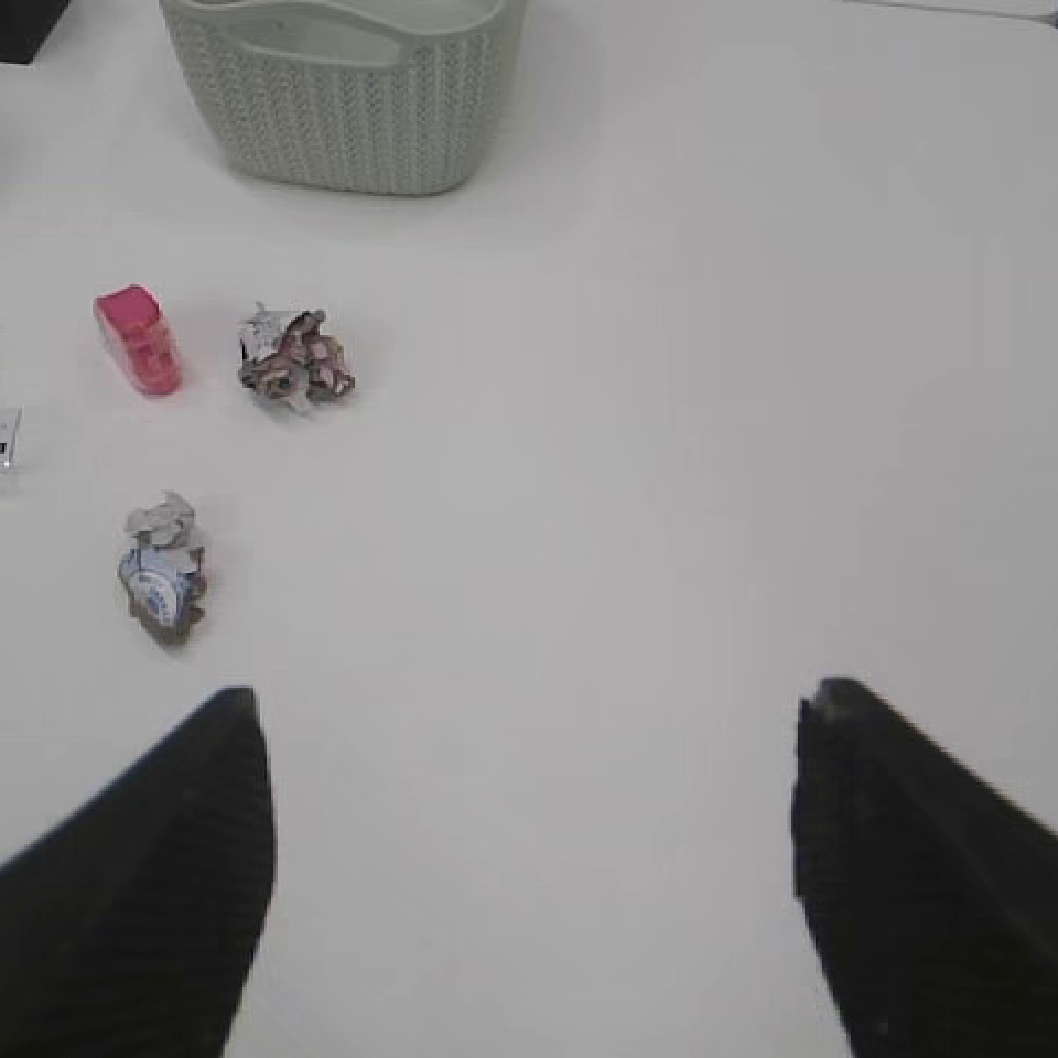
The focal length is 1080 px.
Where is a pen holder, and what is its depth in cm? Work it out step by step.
Pixel: (375, 98)
Edges: (195, 98), (505, 98)
Size in pixels = 505 − 195 = 310 px
Physical size ≈ 13.5 cm
Distance = focal length × physical size / size in pixels = 1080 × 13.5 / 310 = 47.0 cm
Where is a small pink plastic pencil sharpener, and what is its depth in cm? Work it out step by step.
Pixel: (135, 331)
Edges: (120, 291), (161, 394)
Size in pixels = √((161 − 120)² + (394 − 291)²) = 111 px
Physical size ≈ 4.1 cm
Distance = focal length × physical size / size in pixels = 1080 × 4.1 / 111 = 39.9 cm
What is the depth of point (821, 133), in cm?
56.1
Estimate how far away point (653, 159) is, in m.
0.541
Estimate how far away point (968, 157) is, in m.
0.555
